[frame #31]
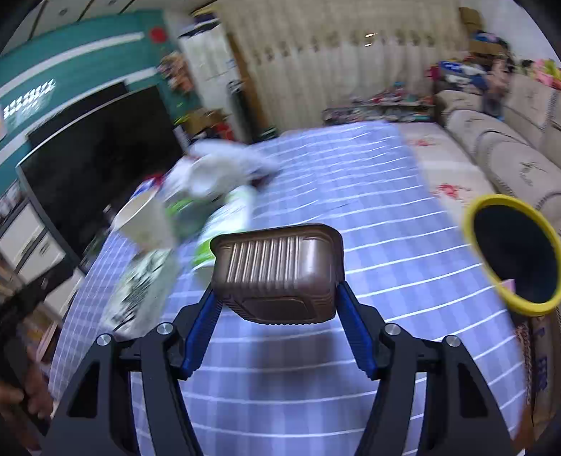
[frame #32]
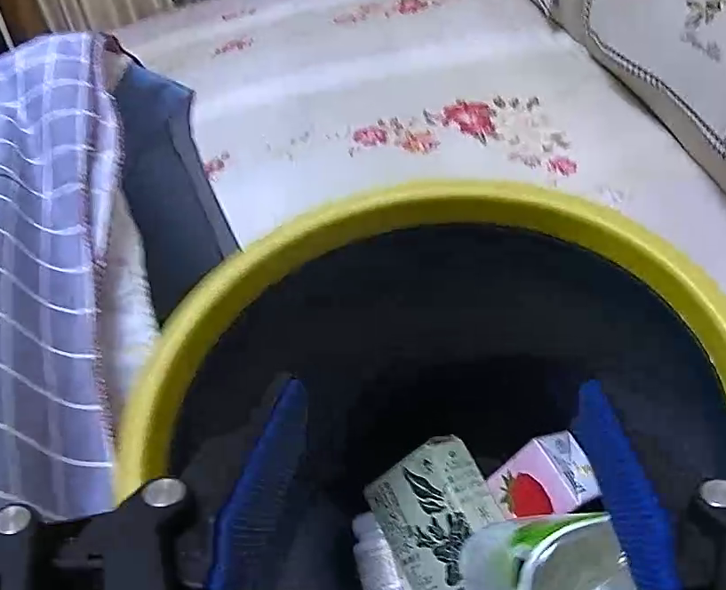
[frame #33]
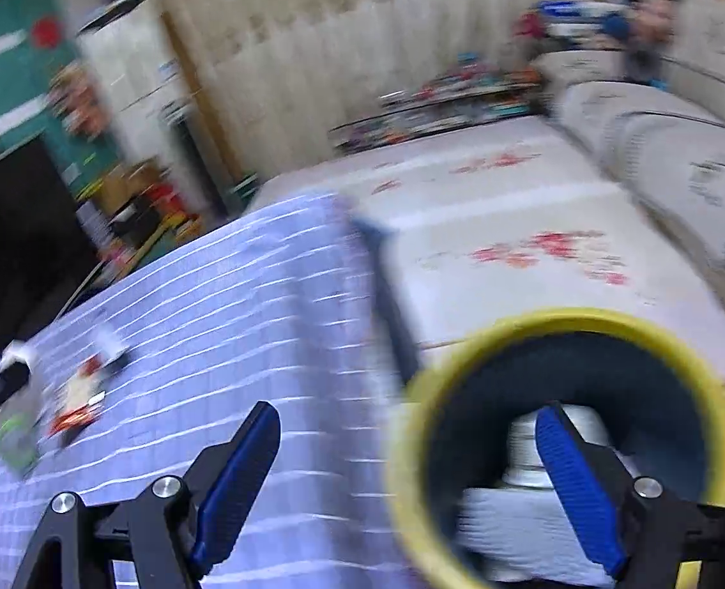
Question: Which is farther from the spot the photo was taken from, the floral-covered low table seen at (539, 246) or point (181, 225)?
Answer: point (181, 225)

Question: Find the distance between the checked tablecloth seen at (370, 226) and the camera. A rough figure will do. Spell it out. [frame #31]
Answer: twenty-three centimetres

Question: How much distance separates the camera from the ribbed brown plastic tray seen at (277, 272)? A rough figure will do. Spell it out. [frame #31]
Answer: ten centimetres

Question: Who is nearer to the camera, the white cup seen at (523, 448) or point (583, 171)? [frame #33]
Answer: the white cup seen at (523, 448)

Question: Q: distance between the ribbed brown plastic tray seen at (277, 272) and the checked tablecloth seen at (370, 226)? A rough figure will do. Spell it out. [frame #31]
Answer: seventeen centimetres

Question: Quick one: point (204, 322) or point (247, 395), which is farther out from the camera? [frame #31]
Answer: point (247, 395)

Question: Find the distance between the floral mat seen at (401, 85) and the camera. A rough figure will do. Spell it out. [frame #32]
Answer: one hundred twenty-two centimetres

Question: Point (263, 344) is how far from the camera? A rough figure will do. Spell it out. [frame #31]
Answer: sixteen centimetres

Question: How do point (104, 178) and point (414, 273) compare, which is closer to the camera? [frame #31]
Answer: point (414, 273)

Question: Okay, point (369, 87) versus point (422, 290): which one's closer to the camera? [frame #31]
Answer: point (422, 290)

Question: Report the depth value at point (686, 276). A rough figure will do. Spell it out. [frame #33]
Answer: seventy-nine centimetres

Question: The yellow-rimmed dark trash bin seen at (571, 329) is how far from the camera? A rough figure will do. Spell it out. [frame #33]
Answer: twenty-seven centimetres

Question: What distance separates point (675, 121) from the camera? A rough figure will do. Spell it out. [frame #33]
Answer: ninety-one centimetres

